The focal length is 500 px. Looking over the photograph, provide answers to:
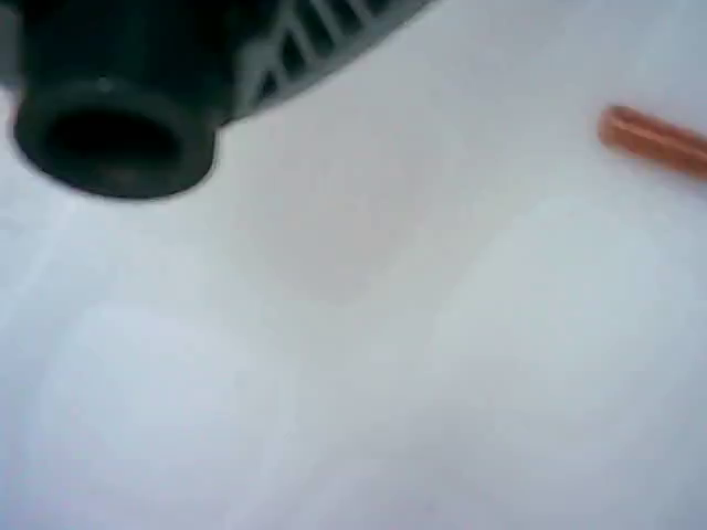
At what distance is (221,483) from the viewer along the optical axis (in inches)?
8.54

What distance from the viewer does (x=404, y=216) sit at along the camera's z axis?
0.893 feet

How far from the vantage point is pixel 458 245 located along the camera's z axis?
0.27 m

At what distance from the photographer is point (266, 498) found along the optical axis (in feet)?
0.71

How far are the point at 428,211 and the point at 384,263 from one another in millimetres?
39

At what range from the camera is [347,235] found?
26.6cm

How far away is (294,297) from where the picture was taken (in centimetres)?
25.2

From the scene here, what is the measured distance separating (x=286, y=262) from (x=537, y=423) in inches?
5.65

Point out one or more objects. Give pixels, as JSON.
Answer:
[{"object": "black sleeve", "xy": [111, 139]}]

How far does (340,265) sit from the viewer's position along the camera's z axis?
260 mm

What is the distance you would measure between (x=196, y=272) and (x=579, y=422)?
0.20 meters

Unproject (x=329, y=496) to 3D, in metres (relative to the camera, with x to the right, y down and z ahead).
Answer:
(-0.007, 0.103, 0.217)

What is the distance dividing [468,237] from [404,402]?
0.308ft

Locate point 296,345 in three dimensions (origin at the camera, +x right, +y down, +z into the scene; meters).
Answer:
(-0.024, 0.043, 0.242)

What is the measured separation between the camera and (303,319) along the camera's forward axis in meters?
0.25
